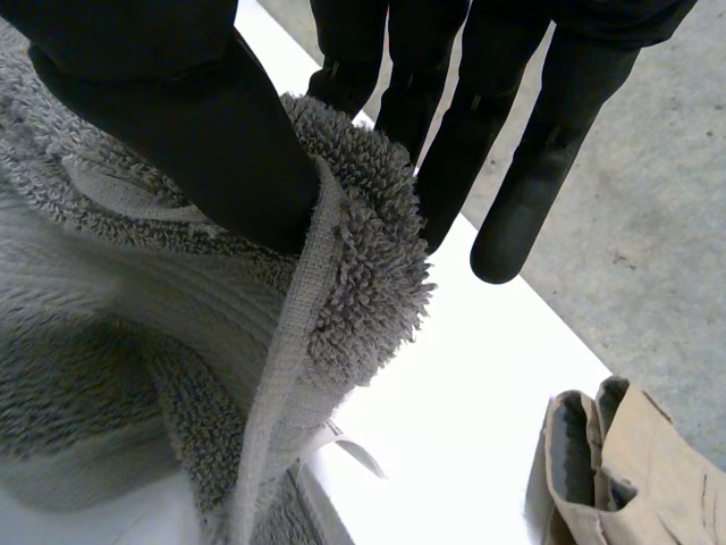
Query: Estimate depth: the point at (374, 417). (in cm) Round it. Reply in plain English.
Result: The camera's distance to the point at (374, 417) comes out to 24 cm.
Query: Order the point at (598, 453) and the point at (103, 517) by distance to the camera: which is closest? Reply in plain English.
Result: Between the point at (103, 517) and the point at (598, 453), the nearer to the camera turns out to be the point at (103, 517).
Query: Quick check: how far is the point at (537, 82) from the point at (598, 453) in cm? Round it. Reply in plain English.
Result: Going straight from the point at (537, 82) to the point at (598, 453) covers 43 cm.
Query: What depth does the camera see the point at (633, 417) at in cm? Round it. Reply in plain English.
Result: The distance from the camera to the point at (633, 417) is 31 cm.
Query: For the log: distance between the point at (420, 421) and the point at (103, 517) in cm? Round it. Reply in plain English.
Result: distance from the point at (420, 421) to the point at (103, 517) is roughly 17 cm
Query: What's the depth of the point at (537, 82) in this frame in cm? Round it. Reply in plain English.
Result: The camera is separated from the point at (537, 82) by 55 cm.
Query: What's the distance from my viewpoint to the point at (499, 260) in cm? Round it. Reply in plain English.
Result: Relative to the camera, the point at (499, 260) sits at a depth of 12 cm.
